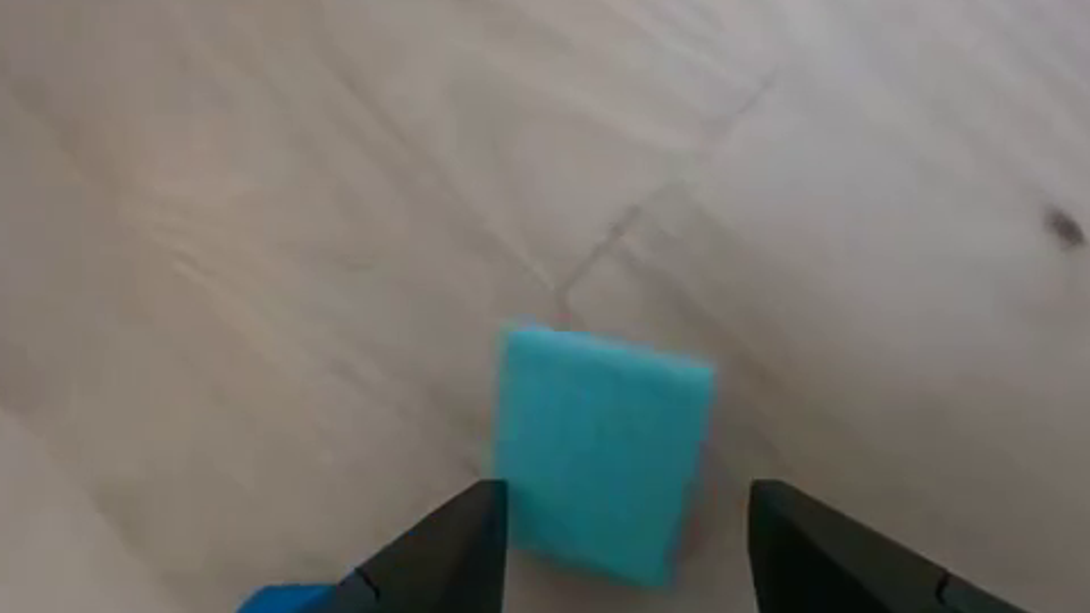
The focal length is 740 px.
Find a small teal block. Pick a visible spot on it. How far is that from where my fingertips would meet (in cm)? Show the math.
Where the fingertips would meet: at (633, 508), depth ≈ 10.9 cm
Small teal block: at (602, 400), depth ≈ 10.7 cm
Ahead = object depth - fingertip depth = 10.7 - 10.9 = -0.2 cm
Right of the fingertips ≈ -0.5 cm
Down from the fingertips ≈ -1.6 cm
Distance = sqrt(ahead^2 + right^2 + down^2) = sqrt((-0.2)^2 + (-0.5)^2 + (-1.6)^2) = 1.7 cm
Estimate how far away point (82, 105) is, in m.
0.137
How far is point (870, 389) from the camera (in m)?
0.114
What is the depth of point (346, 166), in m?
0.128
